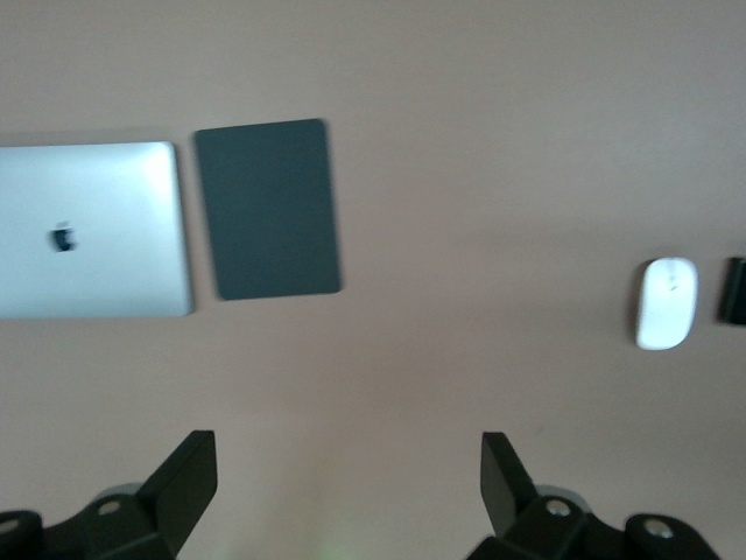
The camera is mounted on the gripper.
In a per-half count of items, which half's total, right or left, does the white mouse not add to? left
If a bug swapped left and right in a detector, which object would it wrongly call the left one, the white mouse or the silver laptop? the white mouse
